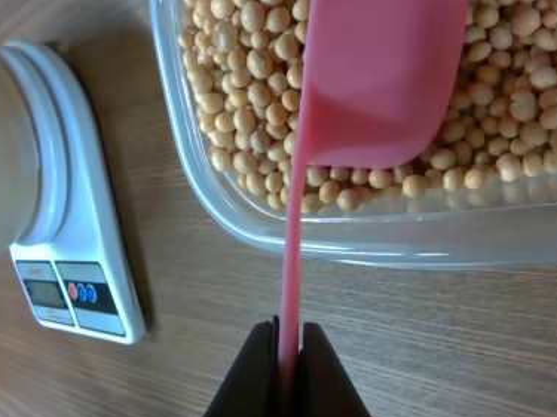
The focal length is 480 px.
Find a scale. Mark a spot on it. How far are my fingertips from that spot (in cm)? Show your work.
Where the fingertips would meet: pixel (288, 346), depth ~ 9.5 cm
Scale: pixel (67, 253), depth ~ 33.7 cm
Ahead = object depth - fingertip depth = 33.7 - 9.5 = 24.2 cm
Right of the fingertips ~ -15.5 cm
Down from the fingertips ~ 2.4 cm
Distance = sqrt(ahead**2 + right**2 + down**2) = sqrt(24.2**2 + (-15.5)**2 + 2.4**2) = 28.8 cm
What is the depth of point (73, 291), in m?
0.349
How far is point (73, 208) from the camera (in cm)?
31.8
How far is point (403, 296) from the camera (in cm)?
20.1
